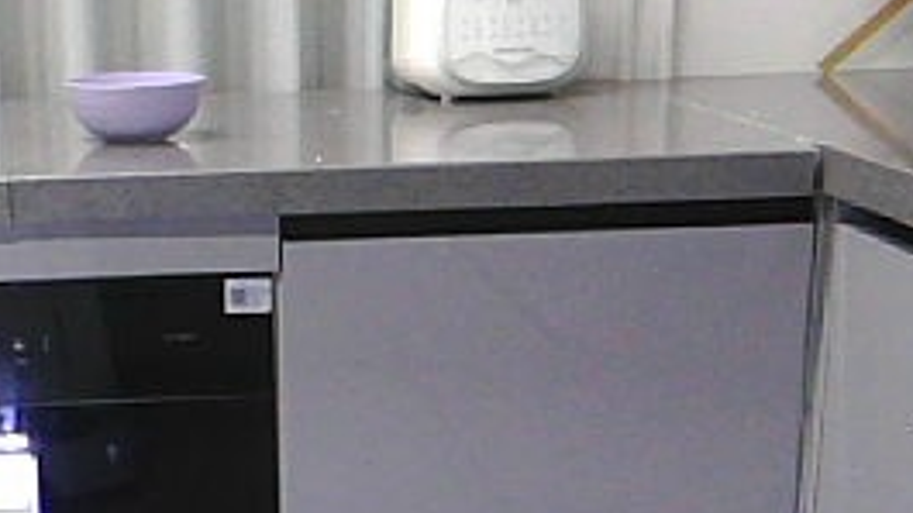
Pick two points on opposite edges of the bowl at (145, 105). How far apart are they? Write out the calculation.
Physical span ≈ 11.0 cm
Edge pixels: (79, 110), (199, 102)
Span in pixels = √((199 − 79)² + (110 − 102)²) = 120 px
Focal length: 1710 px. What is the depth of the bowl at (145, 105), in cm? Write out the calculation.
Depth = focal length × physical span ÷ span in pixels = 1710 × 11.0 ÷ 120 = 156.8 cm
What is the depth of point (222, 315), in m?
1.454
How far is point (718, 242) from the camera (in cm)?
145.2
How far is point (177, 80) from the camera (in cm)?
156.5
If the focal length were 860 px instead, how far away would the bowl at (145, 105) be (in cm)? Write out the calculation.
Depth = focal length × physical span ÷ span in pixels = 860 × 11.0 ÷ 120 = 78.8 cm
